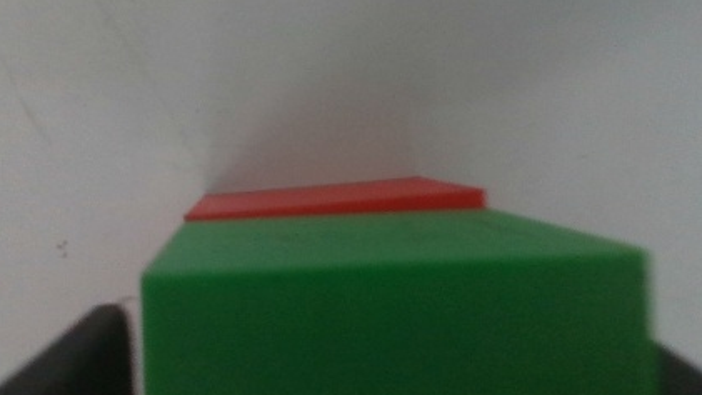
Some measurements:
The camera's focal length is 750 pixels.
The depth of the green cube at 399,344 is 7.3 cm.
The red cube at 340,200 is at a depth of 15.3 cm.
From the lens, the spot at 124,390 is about 11.1 cm away.
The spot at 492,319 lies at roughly 7.5 cm from the camera.
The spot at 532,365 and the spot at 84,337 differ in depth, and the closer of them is the spot at 532,365.
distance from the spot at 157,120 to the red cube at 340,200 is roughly 4.6 cm
